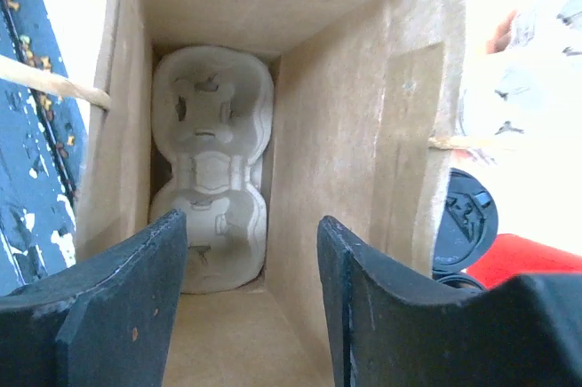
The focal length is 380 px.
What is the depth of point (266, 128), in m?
0.341
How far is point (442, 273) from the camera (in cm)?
31.4
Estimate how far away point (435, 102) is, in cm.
13.4
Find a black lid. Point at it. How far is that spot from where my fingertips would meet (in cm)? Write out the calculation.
Where the fingertips would meet: pixel (251, 218), depth ≈ 14.9 cm
Black lid: pixel (467, 232), depth ≈ 31.2 cm
Ahead = object depth - fingertip depth = 31.2 - 14.9 = 16.3 cm
Right of the fingertips ≈ 17.2 cm
Down from the fingertips ≈ 3.1 cm
Total distance = sqrt(ahead^2 + right^2 + down^2) = sqrt(16.3^2 + 17.2^2 + 3.1^2) = 23.9 cm
